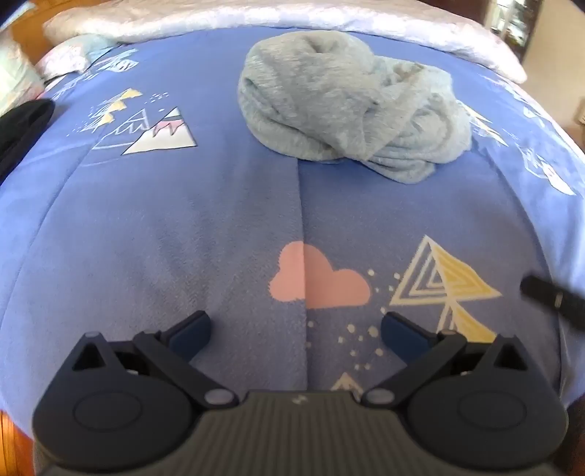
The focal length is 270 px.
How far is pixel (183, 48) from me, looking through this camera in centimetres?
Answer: About 41.8 centimetres from the camera.
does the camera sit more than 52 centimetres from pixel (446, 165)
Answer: No.
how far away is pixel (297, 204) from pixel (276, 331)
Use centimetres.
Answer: About 9.0 centimetres apart.
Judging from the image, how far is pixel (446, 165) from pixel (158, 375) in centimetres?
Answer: Looks like 26.8 centimetres.
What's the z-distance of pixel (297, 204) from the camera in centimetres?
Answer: 18.8 centimetres.
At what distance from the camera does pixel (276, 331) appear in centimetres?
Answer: Its depth is about 14.0 centimetres.
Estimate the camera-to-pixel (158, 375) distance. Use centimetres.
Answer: Depth: 6.8 centimetres.
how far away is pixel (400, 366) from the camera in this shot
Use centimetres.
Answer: 13.0 centimetres.
